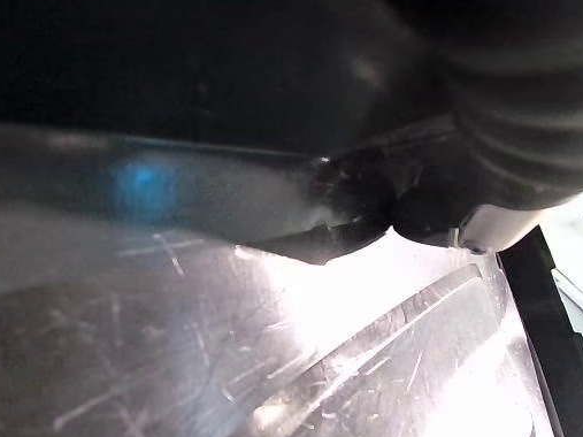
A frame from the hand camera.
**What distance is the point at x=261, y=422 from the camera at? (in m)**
The point at x=261, y=422 sits about 0.064 m away.

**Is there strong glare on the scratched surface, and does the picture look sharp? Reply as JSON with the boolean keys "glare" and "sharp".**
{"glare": true, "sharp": false}

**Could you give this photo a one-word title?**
Scratches

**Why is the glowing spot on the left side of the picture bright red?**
The glowing spot on the left is actually blue, not red.

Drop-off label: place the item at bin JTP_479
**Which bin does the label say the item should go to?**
JTP_479

